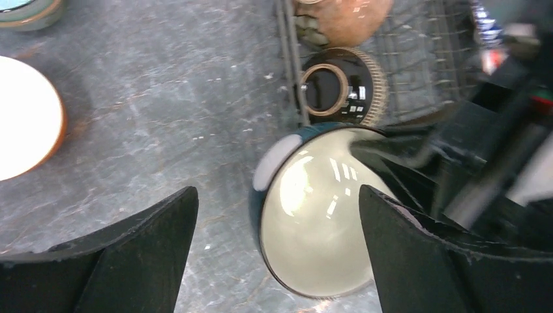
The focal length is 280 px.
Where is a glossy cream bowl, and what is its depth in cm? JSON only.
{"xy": [33, 123], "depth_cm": 26.0}
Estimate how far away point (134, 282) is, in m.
0.085
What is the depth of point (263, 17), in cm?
37.6
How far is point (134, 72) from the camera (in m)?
0.335
